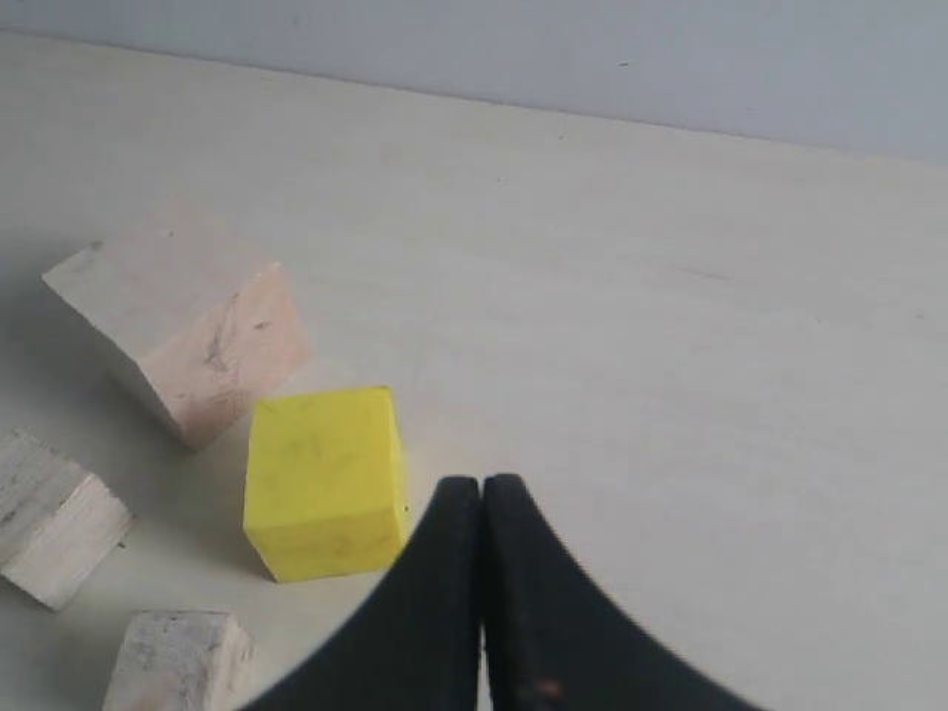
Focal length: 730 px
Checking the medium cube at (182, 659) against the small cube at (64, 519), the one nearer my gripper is the medium cube.
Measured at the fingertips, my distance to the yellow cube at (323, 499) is 18 cm.
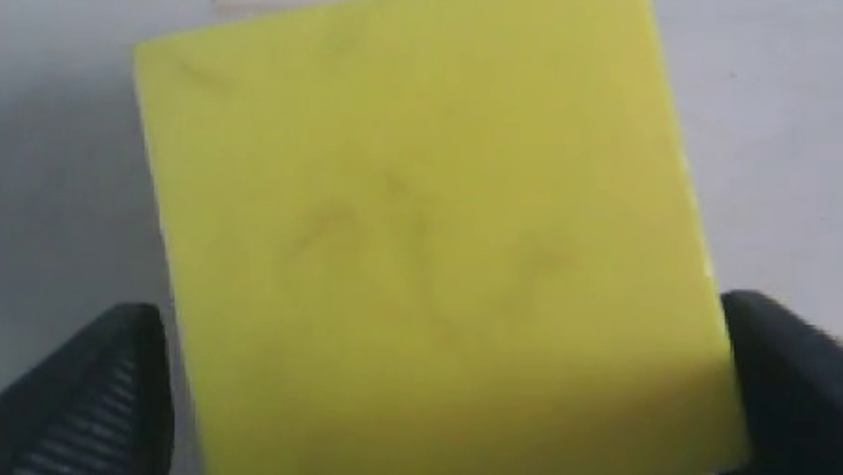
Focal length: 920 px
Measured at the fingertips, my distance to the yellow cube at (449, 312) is 2 cm.
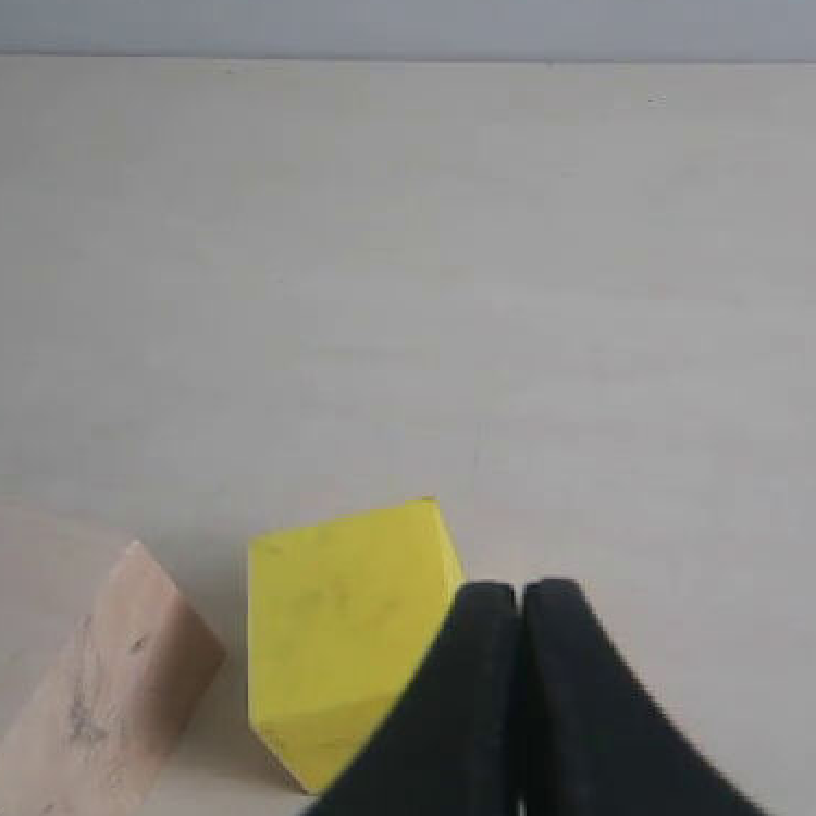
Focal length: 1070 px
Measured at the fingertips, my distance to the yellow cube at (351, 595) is 20 cm.
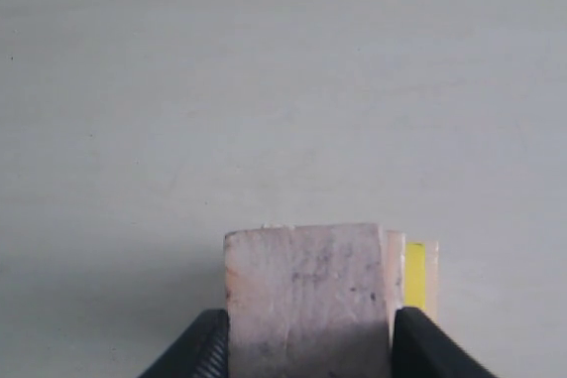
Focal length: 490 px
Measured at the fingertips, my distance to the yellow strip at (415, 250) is 10 cm.
